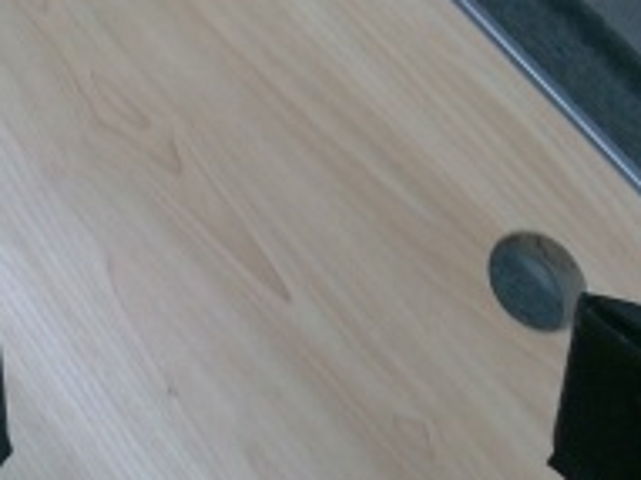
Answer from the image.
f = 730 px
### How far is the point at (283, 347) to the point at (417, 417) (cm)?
6.2 cm.

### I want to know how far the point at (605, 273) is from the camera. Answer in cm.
36.4 cm.

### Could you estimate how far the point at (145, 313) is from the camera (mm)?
278 mm.

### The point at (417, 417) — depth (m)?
0.300 m.

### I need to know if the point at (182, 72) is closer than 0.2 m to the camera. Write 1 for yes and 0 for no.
0

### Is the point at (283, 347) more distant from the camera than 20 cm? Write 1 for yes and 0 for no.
1

